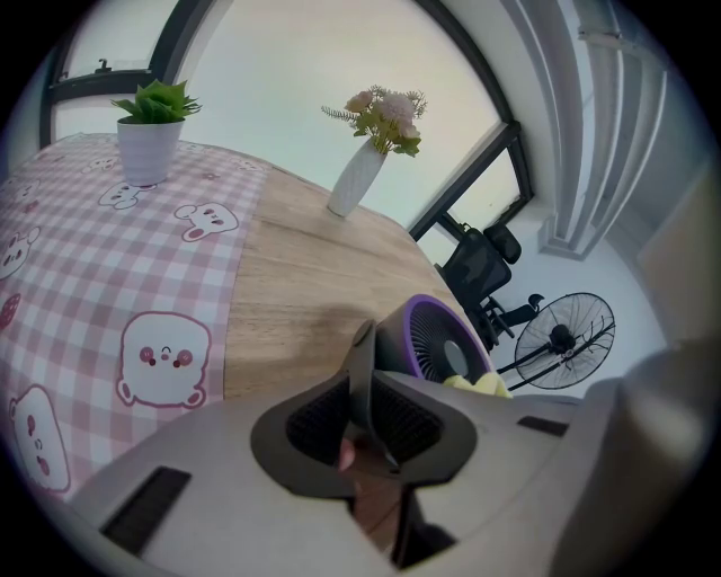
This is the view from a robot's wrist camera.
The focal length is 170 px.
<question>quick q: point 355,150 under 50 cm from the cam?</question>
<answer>No.</answer>
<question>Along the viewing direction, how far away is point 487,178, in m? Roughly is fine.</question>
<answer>~1.00 m.</answer>
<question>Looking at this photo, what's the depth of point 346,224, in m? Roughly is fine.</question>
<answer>~0.40 m.</answer>
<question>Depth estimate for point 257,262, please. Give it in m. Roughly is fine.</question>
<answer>~0.19 m.</answer>
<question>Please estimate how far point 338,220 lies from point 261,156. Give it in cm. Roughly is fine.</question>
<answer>~68 cm.</answer>
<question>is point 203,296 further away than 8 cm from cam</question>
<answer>Yes.</answer>
